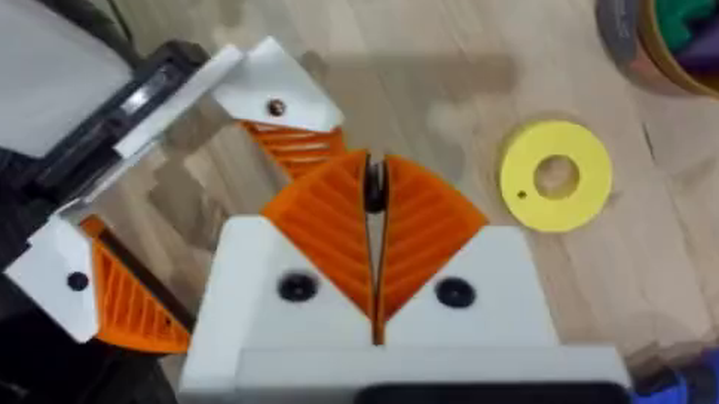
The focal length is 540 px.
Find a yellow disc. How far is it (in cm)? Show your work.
Pixel: (550, 213)
Edges: (499, 176), (611, 176)
Size in pixels = 611 - 499 = 112 px
Actual size ≈ 8.8 cm
Distance from the camera = focal length * actual size / size in pixels = 540 * 8.8 / 112 = 42.4 cm
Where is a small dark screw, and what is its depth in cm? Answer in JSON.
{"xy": [77, 281], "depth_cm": 26.6}
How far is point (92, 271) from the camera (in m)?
0.262
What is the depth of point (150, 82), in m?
0.235
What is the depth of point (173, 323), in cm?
27.7
